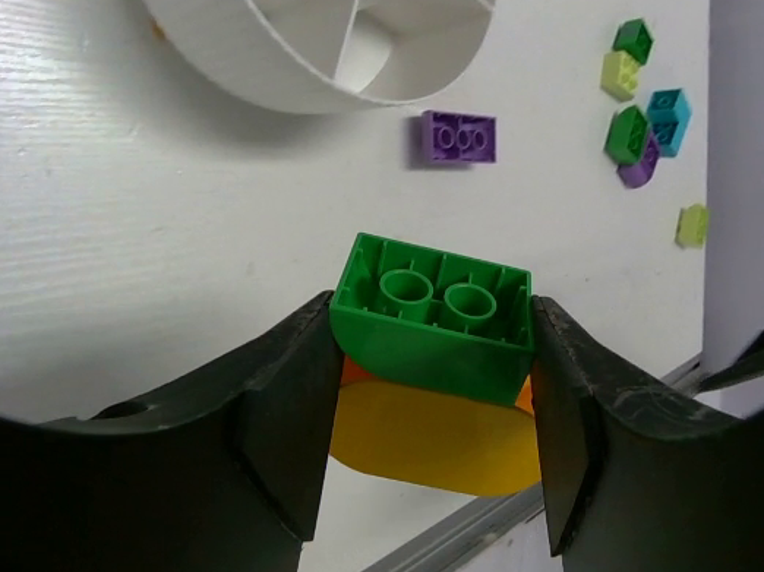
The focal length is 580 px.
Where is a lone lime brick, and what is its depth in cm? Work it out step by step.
Pixel: (691, 226)
Edges: (690, 248), (694, 203)
Span in the image = sqrt((694 - 690)^2 + (248 - 203)^2) = 45 px
Physical span ≈ 5.5 cm
Depth = focal length * physical span / span in the image = 580 * 5.5 / 45 = 70.9 cm
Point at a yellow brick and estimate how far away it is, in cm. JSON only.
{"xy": [426, 438], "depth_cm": 14.8}
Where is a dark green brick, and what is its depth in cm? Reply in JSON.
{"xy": [435, 312], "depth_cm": 14.0}
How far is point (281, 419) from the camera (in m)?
0.097
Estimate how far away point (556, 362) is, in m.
0.108
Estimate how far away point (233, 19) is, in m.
0.196
